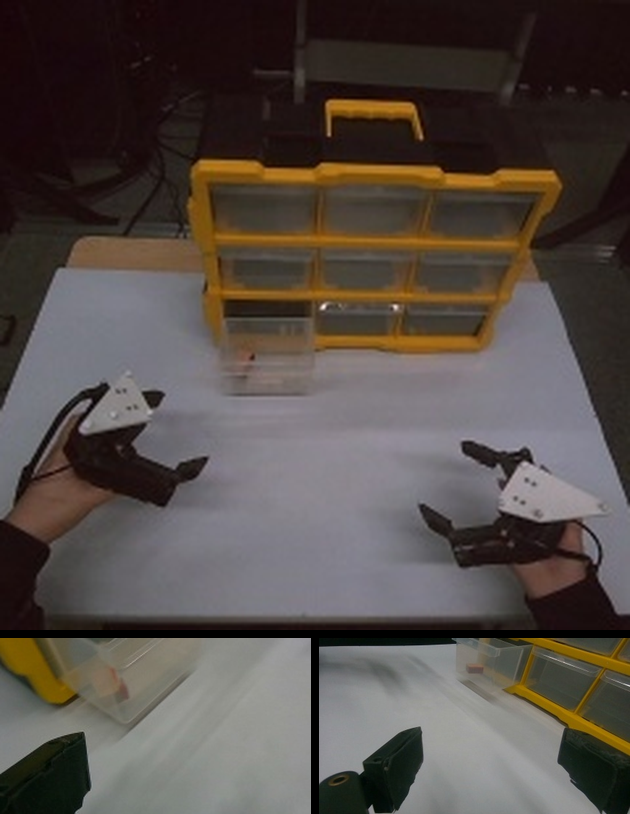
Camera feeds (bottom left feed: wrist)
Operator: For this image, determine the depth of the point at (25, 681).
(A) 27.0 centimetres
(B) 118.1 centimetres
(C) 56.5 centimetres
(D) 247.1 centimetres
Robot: A
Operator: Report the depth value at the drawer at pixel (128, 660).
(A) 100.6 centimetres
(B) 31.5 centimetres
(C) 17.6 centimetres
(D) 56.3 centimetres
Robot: C
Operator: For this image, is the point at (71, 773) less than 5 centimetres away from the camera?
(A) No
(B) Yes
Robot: A
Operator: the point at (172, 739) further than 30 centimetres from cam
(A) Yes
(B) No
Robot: B
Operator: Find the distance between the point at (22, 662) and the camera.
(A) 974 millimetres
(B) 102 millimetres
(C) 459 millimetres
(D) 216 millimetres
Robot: D
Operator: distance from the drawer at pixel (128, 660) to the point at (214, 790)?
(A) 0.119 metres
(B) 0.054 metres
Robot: A
